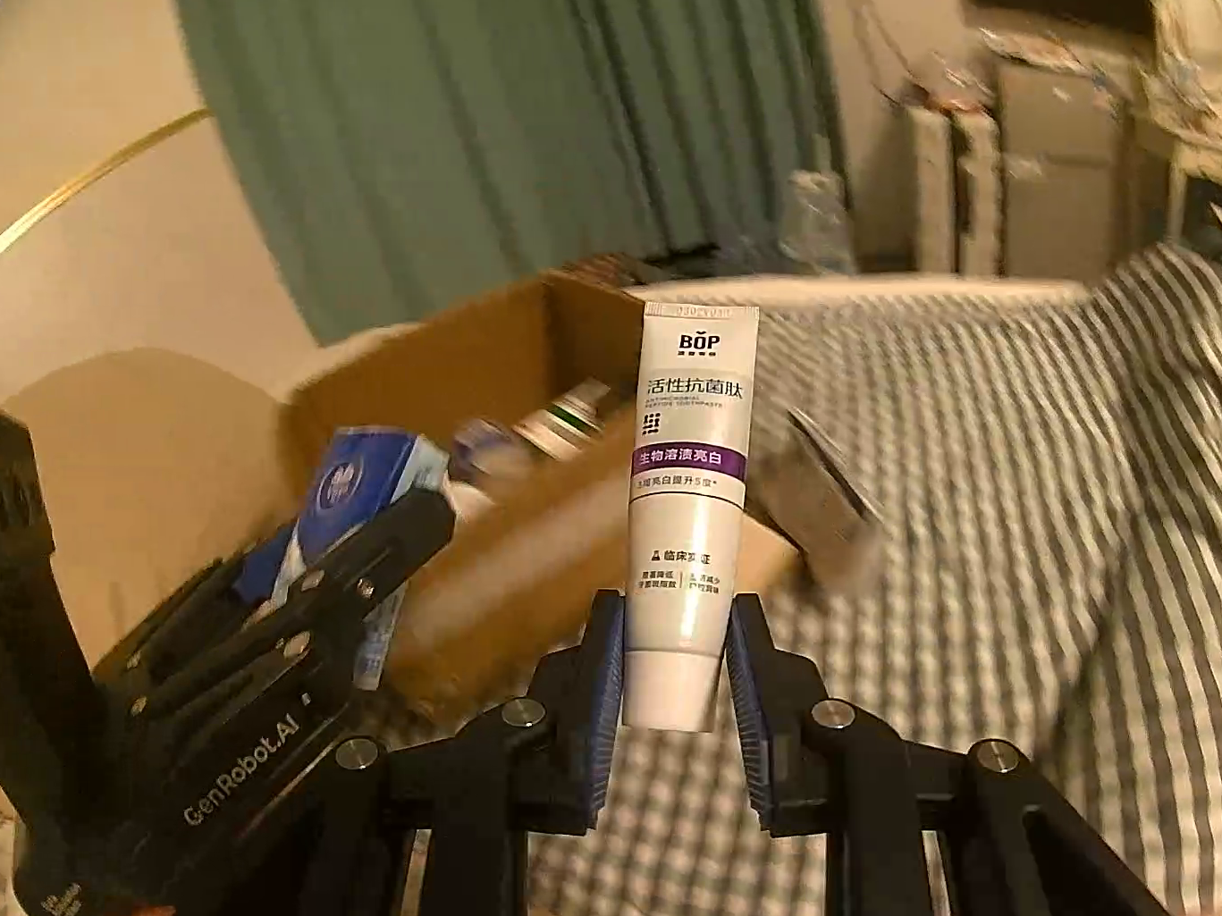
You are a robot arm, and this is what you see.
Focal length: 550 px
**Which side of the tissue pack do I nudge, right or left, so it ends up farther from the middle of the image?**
right

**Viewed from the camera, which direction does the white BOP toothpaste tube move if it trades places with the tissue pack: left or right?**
left

